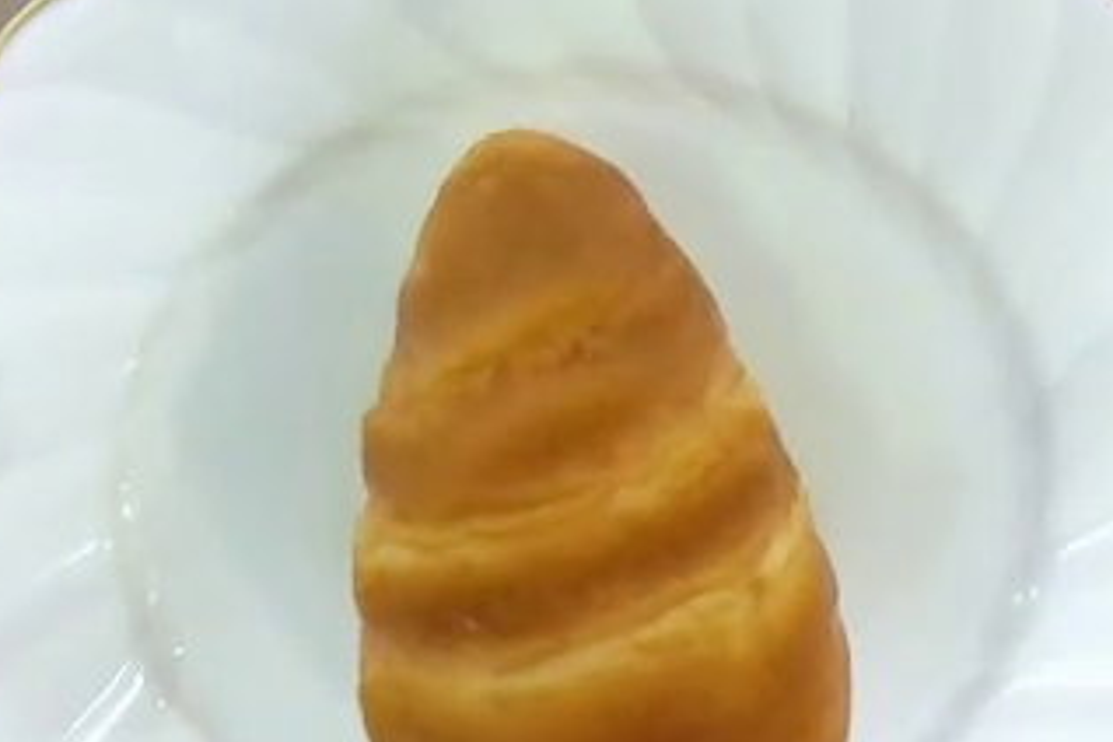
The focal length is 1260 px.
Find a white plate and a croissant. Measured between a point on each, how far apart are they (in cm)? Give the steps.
White plate: pixel (1090, 229), depth: about 16.5 cm
Croissant: pixel (603, 572), depth: about 15.0 cm
Offset across the image: about 8.3 cm
Depth offset = 16.5 - 15.0 = 1.5 cm
Straight-line distance = sqrt(offset across the image^2 + depth offset^2) = sqrt(8.3^2 + 1.5^2) = 8.4 cm
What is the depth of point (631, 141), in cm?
16.2
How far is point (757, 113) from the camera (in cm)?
15.9
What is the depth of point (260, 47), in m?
0.153
